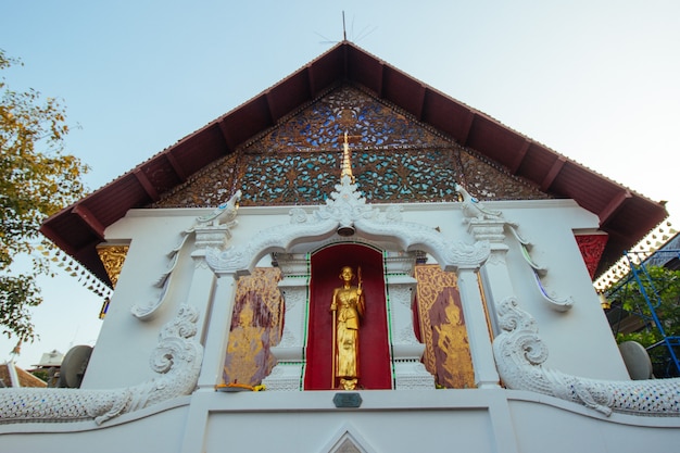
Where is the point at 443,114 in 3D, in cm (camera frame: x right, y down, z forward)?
(156, -169, 653)

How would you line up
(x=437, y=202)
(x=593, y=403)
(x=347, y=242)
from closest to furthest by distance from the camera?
(x=593, y=403)
(x=347, y=242)
(x=437, y=202)

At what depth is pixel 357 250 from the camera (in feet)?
15.6

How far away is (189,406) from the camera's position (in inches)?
119

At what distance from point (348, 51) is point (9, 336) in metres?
7.71

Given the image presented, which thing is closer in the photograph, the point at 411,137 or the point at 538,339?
the point at 538,339

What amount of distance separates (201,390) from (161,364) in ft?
1.35

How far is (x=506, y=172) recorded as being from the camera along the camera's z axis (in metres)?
6.07

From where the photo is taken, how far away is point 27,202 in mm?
7242

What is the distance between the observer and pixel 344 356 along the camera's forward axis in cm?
404

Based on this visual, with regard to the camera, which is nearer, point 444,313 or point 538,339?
point 538,339

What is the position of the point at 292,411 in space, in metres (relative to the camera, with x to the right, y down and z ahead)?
(-0.32, 1.26, 2.96)

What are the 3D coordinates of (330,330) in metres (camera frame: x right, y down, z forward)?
(-0.10, 1.09, 4.52)

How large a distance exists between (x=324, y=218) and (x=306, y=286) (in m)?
0.85

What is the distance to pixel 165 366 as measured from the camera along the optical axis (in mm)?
3258

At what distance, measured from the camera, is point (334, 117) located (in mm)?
7000

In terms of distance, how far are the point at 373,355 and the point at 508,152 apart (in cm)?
346

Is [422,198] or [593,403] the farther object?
[422,198]

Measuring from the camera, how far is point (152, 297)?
502cm

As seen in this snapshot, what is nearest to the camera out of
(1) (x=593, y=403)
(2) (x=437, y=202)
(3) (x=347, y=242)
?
(1) (x=593, y=403)

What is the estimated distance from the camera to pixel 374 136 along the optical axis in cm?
664

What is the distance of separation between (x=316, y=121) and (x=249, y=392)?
4.84 m

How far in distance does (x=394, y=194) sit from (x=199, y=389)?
361cm
